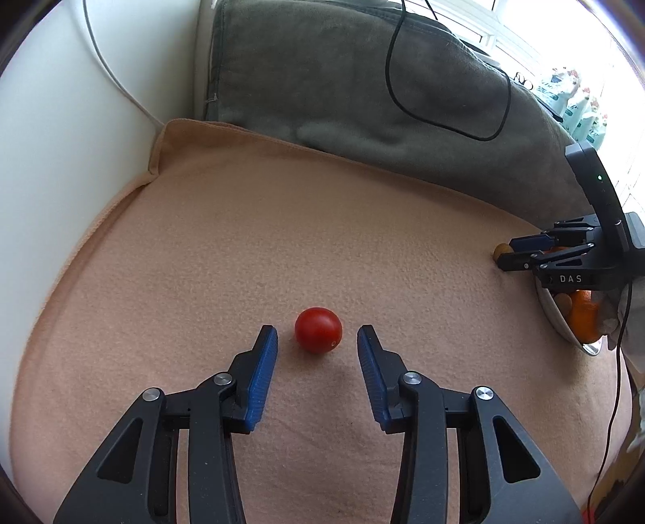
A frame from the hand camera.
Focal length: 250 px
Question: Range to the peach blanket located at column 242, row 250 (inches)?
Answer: ~6.4in

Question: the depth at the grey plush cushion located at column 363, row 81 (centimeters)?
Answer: ~19.3cm

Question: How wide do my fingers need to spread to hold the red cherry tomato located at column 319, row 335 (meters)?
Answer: ~0.024m

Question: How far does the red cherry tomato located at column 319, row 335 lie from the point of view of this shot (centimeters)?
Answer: ~11.6cm

